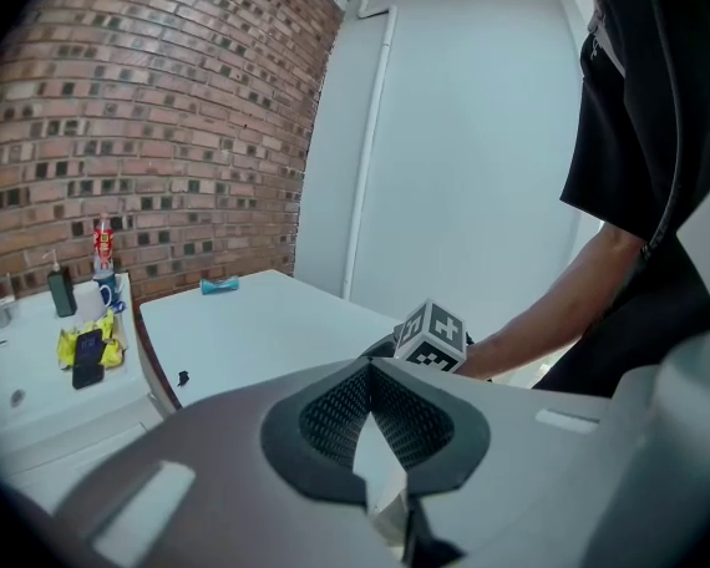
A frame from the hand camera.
measured depth of the spot at (544, 264) = 518mm
the spot at (466, 294) vs the spot at (500, 246) depth delta = 113mm
the spot at (531, 186) depth (from camera) = 472mm
depth at the spot at (401, 188) = 727mm
the spot at (341, 312) depth = 666mm
distance between the spot at (341, 312) and the spot at (466, 294) = 513mm
